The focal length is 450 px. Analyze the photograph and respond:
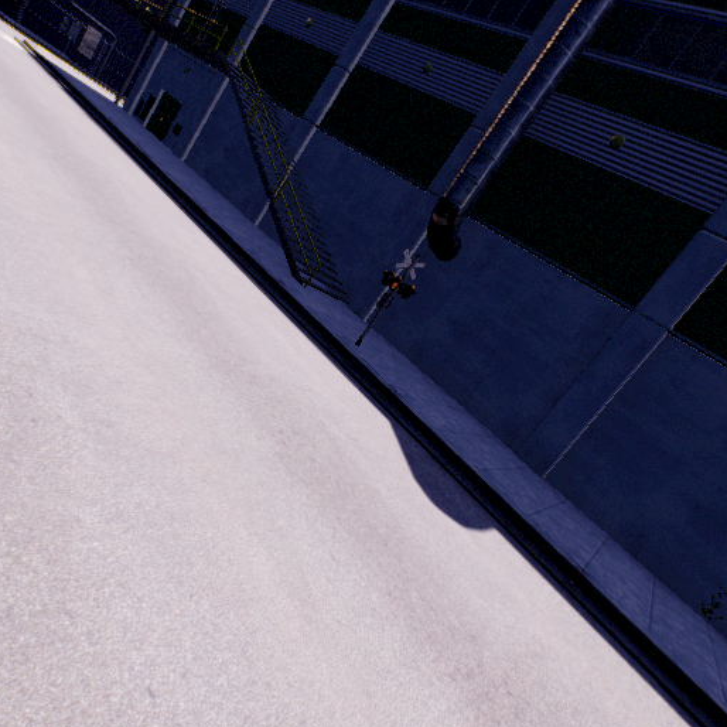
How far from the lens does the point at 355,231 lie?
1744cm

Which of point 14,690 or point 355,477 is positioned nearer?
point 14,690

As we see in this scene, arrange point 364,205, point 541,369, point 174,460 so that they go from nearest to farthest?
1. point 174,460
2. point 541,369
3. point 364,205

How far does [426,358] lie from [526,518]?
739 cm

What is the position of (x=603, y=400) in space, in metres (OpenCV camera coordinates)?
(6.25, 0.98, 11.27)

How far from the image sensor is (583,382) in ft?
38.1

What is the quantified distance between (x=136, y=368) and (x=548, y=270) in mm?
11388

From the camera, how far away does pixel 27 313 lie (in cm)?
495

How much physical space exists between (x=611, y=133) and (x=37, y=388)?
14.7m

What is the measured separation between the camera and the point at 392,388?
10.3 metres

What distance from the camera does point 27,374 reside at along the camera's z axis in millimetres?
4153

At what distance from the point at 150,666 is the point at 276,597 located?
108cm

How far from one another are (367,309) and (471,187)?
5332mm

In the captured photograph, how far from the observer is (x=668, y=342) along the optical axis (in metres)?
10.8

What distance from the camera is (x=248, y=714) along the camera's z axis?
2684 mm

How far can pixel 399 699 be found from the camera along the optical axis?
133 inches

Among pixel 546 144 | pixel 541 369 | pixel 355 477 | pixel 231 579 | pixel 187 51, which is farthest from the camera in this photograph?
pixel 187 51

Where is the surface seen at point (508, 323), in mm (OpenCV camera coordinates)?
(4397, -1205, 13330)

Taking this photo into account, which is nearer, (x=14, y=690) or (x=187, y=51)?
(x=14, y=690)

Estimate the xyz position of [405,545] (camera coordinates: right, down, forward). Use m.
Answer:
(0.51, 2.17, 5.33)

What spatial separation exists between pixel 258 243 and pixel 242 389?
1141 centimetres

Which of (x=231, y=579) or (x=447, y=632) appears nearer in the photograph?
(x=231, y=579)

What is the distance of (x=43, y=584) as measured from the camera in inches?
106
